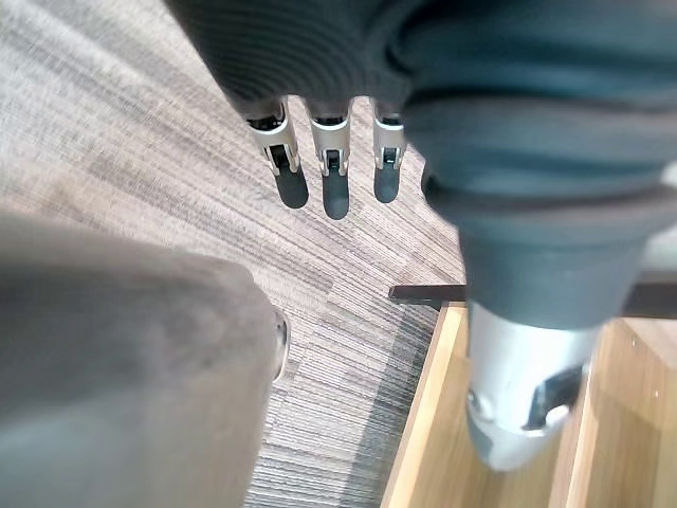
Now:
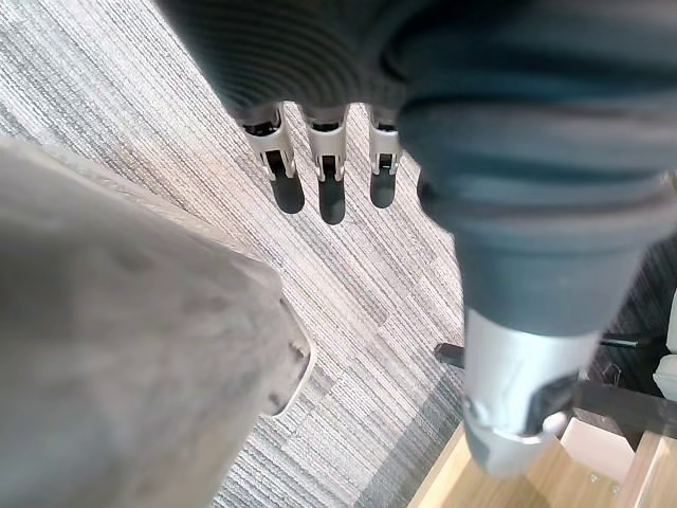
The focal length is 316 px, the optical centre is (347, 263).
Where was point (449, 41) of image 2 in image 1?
on the gripper
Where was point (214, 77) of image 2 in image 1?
on the gripper
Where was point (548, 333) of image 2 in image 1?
on the gripper
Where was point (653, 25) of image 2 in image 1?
on the gripper
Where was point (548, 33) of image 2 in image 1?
on the gripper
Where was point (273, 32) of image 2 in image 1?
on the gripper
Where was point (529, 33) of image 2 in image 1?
on the gripper
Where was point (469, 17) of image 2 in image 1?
on the gripper
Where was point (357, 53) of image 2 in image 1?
on the gripper
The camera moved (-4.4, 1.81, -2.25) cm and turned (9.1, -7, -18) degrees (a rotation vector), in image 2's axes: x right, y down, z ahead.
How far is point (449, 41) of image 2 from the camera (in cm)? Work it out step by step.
In image 1: it moves with the camera, so can't triangulate
Estimated depth ≈ 4.3 cm
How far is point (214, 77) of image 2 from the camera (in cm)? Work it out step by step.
In image 1: it moves with the camera, so can't triangulate
Estimated depth ≈ 7.5 cm
